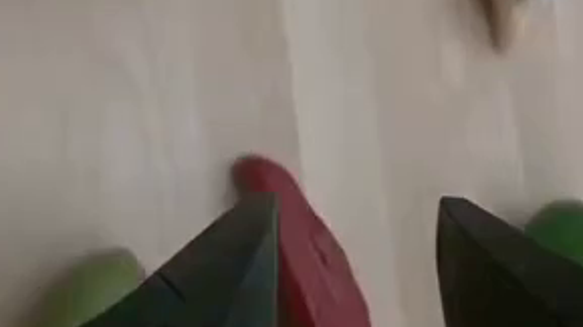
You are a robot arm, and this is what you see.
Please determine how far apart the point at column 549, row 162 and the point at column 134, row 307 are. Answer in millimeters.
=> approx. 363 mm
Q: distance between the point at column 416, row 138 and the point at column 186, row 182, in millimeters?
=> approx. 129 mm
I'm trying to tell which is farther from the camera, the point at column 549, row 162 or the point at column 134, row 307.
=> the point at column 549, row 162
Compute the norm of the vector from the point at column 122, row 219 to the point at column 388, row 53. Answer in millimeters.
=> approx. 164 mm
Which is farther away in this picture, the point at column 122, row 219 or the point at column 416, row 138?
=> the point at column 416, row 138
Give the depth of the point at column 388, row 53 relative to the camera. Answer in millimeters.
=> approx. 350 mm
